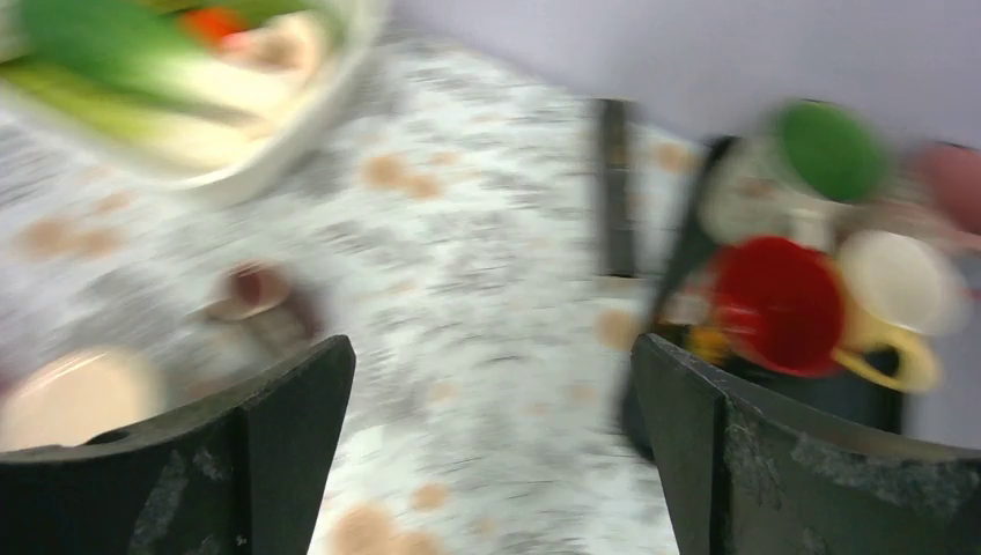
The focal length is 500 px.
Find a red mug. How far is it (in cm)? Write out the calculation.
Pixel: (777, 303)
Edge pixels: (711, 302), (844, 309)
Size in the image = √((844 − 711)² + (309 − 302)²) = 133 px
Real size ≈ 9.0 cm
Distance = focal length × real size ÷ size in the image = 500 × 9.0 ÷ 133 = 33.8 cm
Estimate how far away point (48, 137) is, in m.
0.454
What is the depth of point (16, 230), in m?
0.420
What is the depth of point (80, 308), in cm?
40.3
